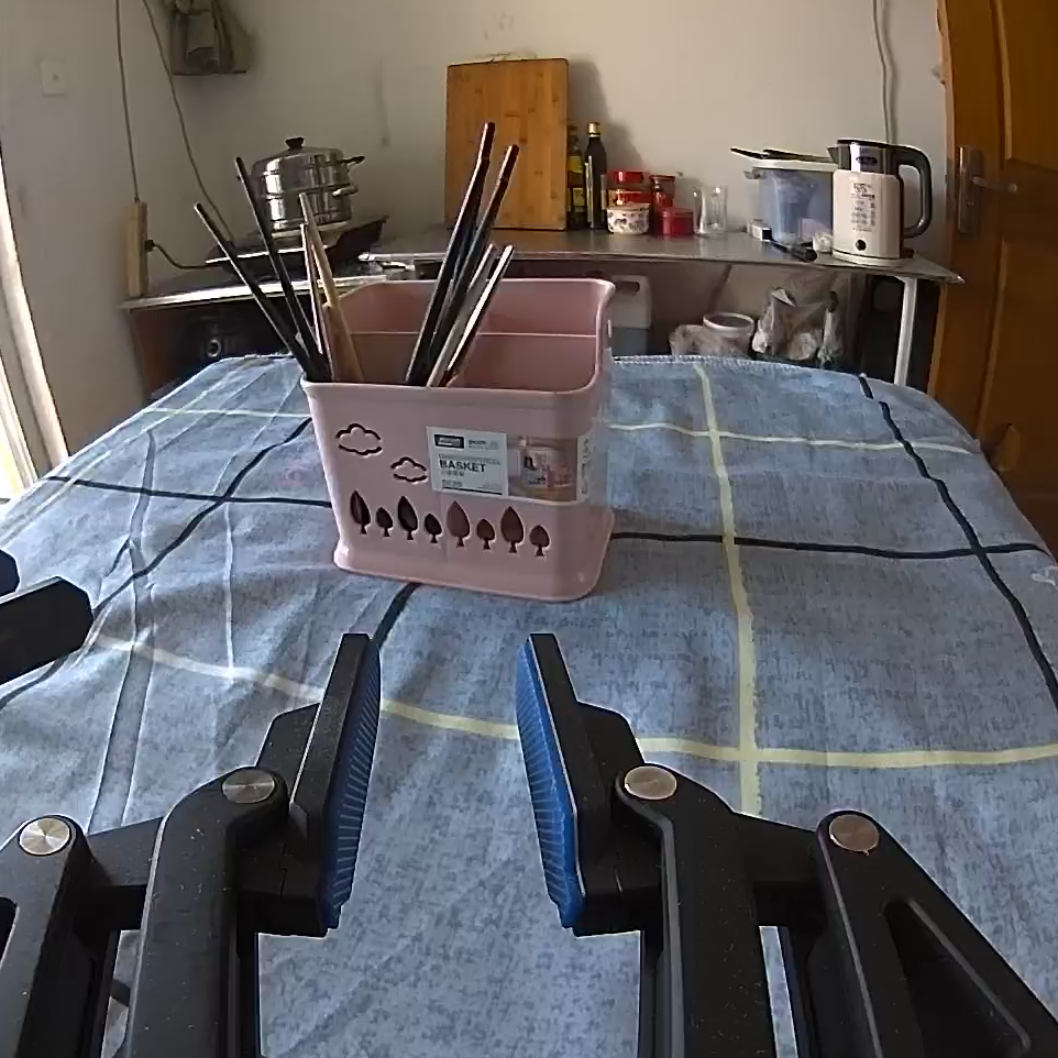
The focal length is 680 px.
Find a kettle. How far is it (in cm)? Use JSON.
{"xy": [877, 200], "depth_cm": 97.0}
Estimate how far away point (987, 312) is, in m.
1.052
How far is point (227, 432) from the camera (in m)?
0.575
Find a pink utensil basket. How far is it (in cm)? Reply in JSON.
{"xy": [470, 475], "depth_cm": 32.2}
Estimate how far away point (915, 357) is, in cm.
112.5
